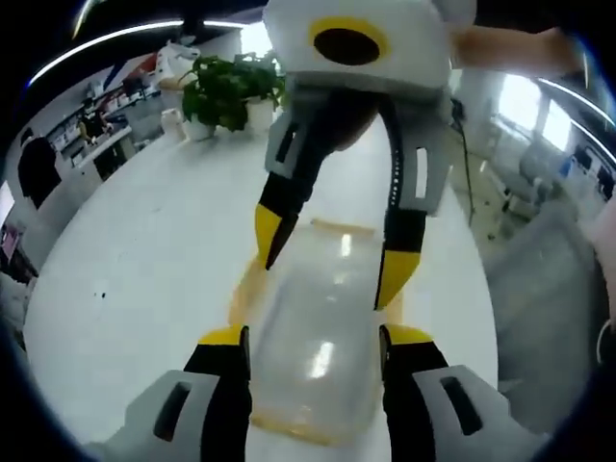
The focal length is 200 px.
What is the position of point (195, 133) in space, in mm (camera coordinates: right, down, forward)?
(-398, -330, 546)

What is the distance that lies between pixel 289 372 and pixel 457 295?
0.224 m

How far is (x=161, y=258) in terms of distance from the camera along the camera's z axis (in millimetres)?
248

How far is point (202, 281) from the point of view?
22.8 cm

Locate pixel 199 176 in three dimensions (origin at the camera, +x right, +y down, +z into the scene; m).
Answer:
(-0.263, -0.126, 0.406)

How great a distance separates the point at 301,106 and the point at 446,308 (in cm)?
25.6

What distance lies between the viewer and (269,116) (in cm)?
49.0

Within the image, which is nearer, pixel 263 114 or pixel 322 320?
pixel 322 320

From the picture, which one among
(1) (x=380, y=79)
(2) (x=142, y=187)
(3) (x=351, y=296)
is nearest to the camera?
(1) (x=380, y=79)

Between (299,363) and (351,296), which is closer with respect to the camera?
(299,363)

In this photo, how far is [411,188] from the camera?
0.303 feet

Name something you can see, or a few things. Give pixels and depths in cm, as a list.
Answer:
- container (313,351): 17.7 cm
- white table (144,259): 24.5 cm

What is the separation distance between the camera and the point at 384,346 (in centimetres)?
8.5

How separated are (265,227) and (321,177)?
0.277 metres

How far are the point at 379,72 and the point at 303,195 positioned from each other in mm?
85

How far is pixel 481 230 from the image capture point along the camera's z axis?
4.392 ft

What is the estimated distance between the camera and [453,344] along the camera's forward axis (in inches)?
6.59

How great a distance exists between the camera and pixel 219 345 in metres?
0.080
